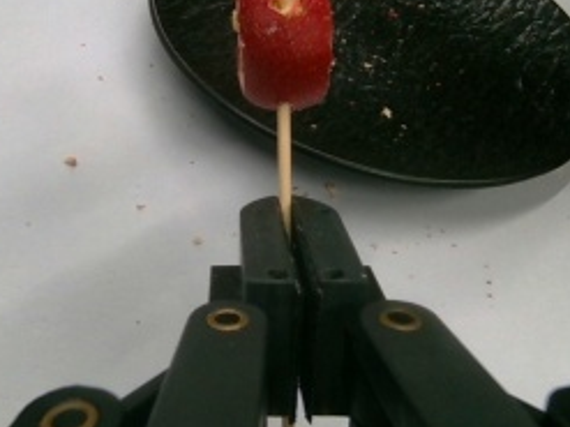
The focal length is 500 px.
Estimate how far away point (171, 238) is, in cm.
17.0
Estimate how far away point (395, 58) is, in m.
0.23
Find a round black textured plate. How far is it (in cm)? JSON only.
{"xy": [462, 107], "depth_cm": 21.5}
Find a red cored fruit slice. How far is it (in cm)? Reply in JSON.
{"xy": [285, 26], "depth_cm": 8.3}
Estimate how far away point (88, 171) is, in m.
0.18
